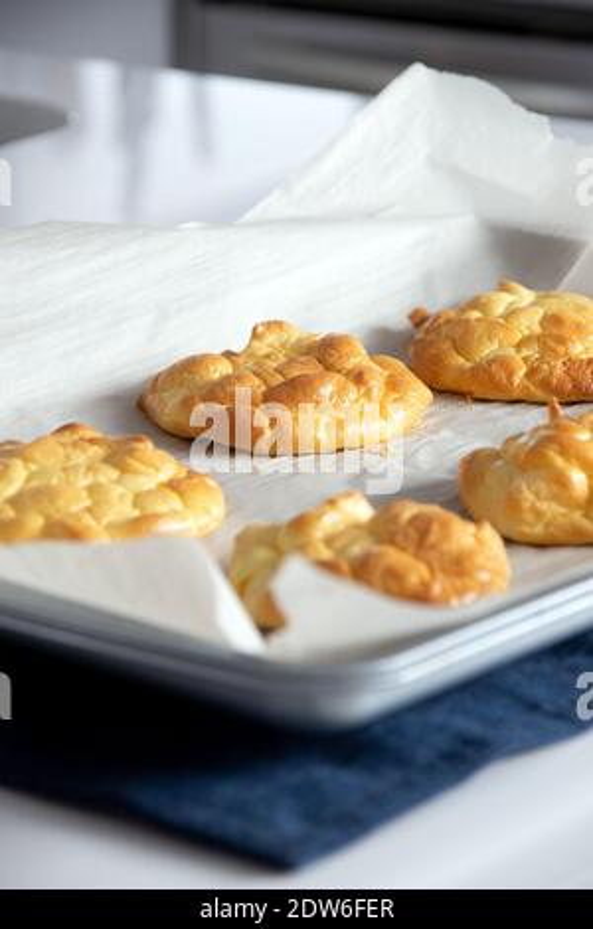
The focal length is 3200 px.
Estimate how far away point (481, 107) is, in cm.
126.4
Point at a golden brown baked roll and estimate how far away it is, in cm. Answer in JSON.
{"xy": [295, 386], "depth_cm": 110.2}
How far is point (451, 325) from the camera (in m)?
1.16
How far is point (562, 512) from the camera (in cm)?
100.2
